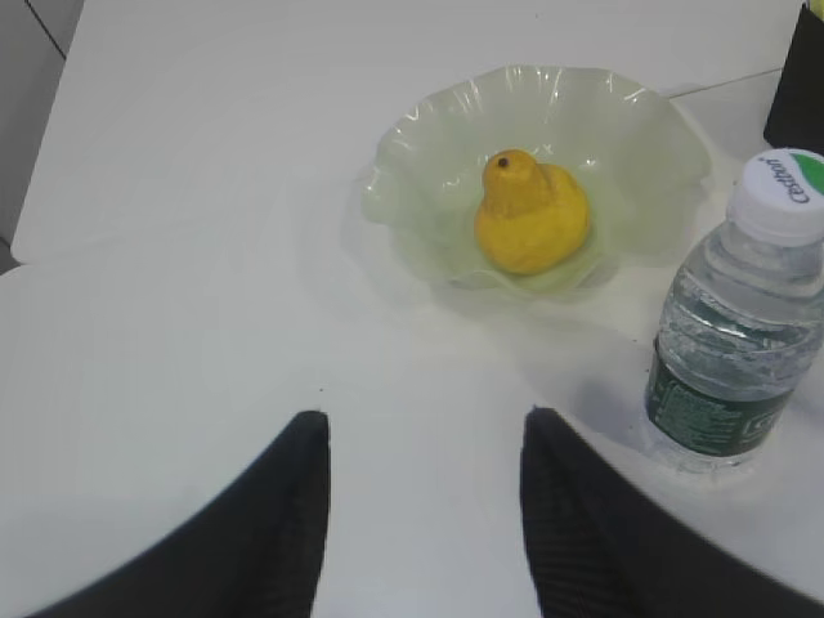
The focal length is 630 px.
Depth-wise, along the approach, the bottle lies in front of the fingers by 12 centimeters.
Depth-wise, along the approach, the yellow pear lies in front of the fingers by 28 centimeters.
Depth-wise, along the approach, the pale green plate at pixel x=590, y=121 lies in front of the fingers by 38 centimeters.
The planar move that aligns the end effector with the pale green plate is 13 centimeters right and 2 centimeters up.
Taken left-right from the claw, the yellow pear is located 7 centimeters right.
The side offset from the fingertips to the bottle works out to 12 centimeters right.
